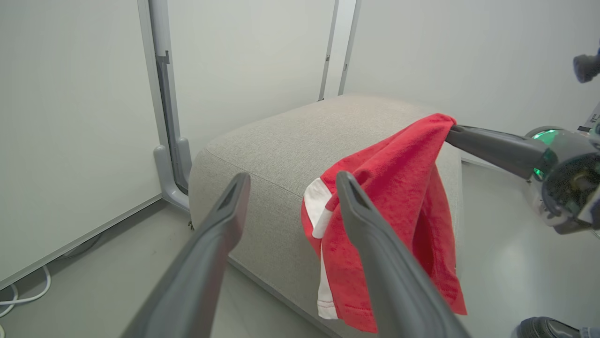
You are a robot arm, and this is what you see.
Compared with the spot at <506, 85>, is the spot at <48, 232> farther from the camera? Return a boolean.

False

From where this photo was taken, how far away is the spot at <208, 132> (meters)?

0.830 m

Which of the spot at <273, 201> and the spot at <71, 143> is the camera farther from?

The spot at <71, 143>

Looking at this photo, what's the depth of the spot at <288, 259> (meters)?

0.398 m

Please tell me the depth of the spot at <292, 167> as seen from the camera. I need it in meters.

0.425 m

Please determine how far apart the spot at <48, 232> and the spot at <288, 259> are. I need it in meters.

0.554 m

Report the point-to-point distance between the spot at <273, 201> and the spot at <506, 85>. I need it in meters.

1.238 m

